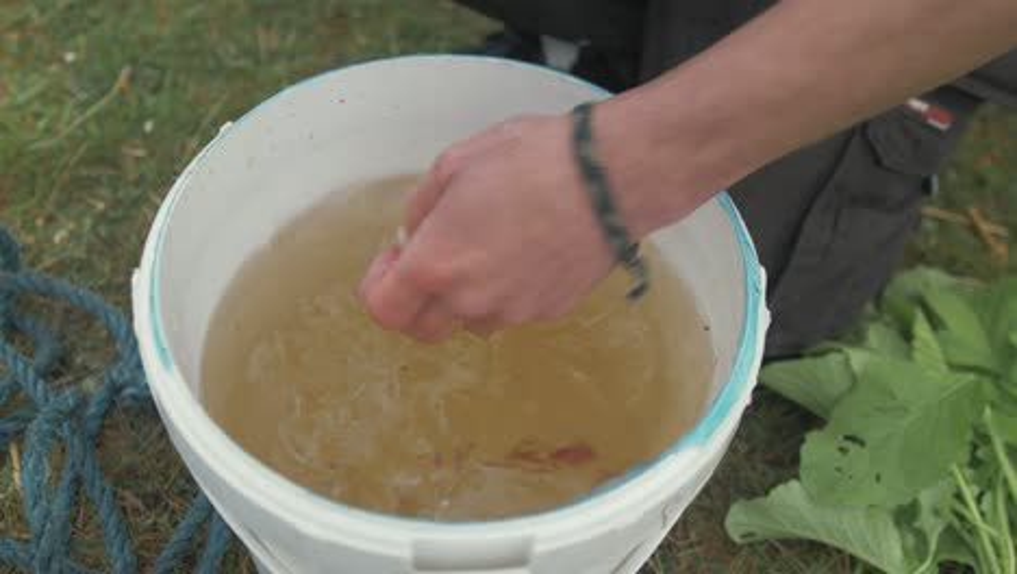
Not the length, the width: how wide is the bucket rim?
260 millimetres
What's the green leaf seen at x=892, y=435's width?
73 millimetres
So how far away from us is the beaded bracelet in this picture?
696 millimetres
